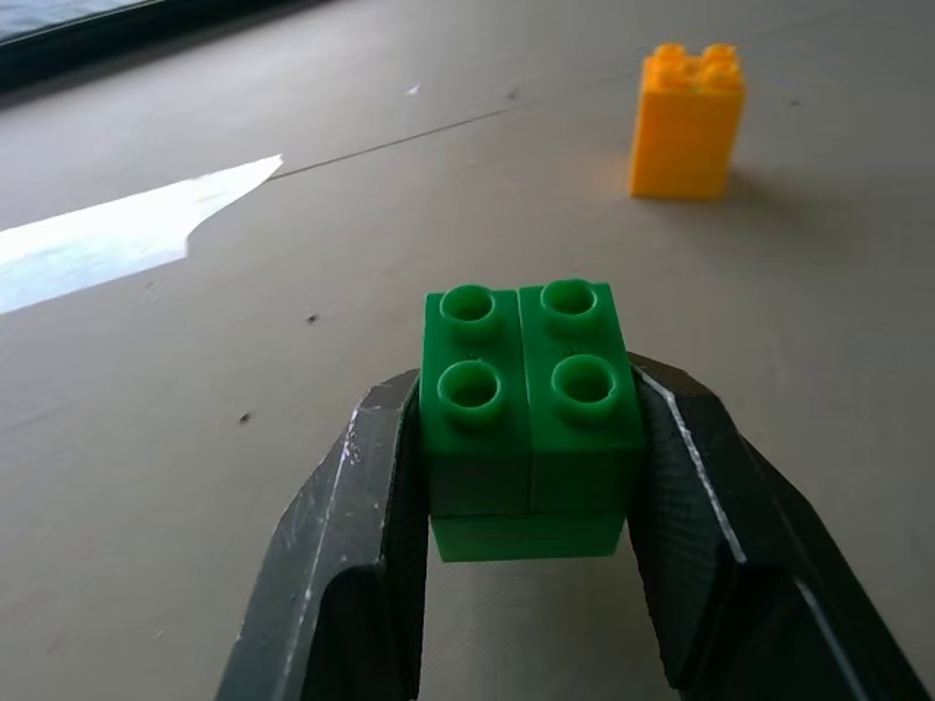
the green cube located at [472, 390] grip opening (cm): 1.6
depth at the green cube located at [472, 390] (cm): 8.4
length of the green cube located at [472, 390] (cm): 3.6
